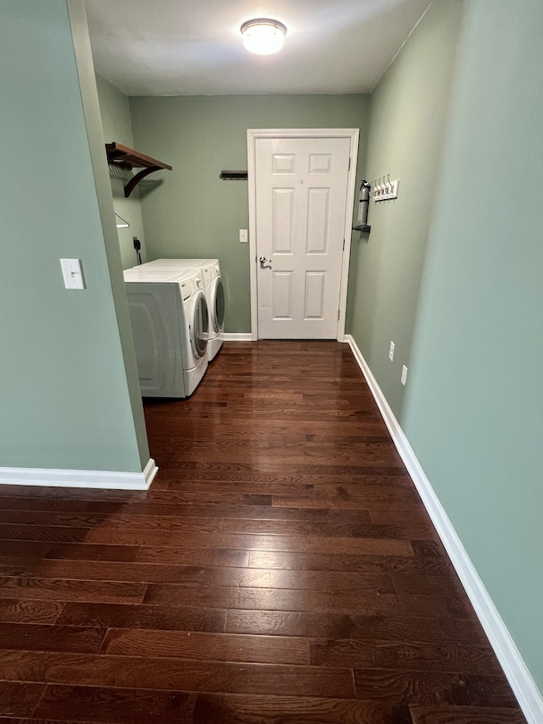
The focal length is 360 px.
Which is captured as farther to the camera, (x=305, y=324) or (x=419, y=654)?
(x=305, y=324)

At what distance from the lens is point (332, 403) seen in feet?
8.75

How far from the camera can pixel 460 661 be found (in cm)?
113

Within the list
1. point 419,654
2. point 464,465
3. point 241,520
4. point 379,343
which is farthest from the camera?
point 379,343

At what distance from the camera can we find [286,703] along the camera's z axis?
1035 mm

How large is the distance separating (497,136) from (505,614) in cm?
153

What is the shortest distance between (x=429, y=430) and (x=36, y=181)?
76.8 inches

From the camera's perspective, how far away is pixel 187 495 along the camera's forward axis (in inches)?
70.3

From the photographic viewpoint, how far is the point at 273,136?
3263 millimetres

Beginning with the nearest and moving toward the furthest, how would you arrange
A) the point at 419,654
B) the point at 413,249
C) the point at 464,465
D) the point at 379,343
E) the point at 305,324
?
the point at 419,654, the point at 464,465, the point at 413,249, the point at 379,343, the point at 305,324

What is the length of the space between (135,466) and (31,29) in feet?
5.71

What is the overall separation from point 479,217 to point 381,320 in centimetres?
136

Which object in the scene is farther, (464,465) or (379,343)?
(379,343)

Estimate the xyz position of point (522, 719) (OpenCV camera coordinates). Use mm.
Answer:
(689, 981, 1002)

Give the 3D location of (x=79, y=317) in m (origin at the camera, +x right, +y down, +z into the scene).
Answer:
(-0.82, -0.19, 1.52)

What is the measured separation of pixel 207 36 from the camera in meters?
2.10

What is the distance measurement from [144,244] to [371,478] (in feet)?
10.0

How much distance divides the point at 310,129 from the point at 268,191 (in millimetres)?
627

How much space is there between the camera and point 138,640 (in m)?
1.18

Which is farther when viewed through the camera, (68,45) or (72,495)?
(72,495)

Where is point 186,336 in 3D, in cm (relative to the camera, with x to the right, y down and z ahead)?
(-61, -19, 256)

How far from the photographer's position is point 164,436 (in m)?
2.27

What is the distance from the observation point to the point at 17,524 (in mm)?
1612
